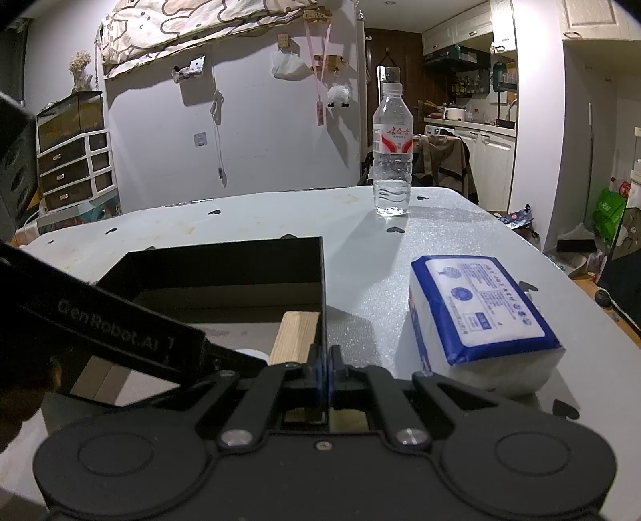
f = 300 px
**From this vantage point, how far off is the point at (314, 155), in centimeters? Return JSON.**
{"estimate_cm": 113.9}

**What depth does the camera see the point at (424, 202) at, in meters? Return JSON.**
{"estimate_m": 0.542}

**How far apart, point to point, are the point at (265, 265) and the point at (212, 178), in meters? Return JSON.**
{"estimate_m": 1.072}

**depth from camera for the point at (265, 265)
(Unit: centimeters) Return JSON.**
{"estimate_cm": 25.7}

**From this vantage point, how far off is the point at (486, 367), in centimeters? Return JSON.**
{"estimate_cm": 14.8}

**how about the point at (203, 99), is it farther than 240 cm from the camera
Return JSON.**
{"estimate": false}

